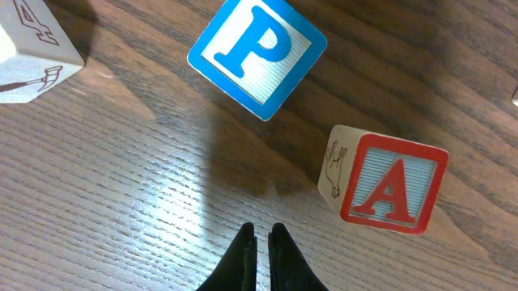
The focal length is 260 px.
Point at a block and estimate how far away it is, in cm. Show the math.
Pixel: (382, 173)
Opposite edges: (370, 226), (391, 137)
Apparent span = sqrt((391 - 370)^2 + (226 - 137)^2) = 91 px
True span ≈ 2.9 cm
Distance = focal length * true span / apparent span = 260 * 2.9 / 91 = 8.3 cm
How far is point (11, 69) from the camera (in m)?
0.08
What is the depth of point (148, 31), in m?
0.10
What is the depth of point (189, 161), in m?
0.11
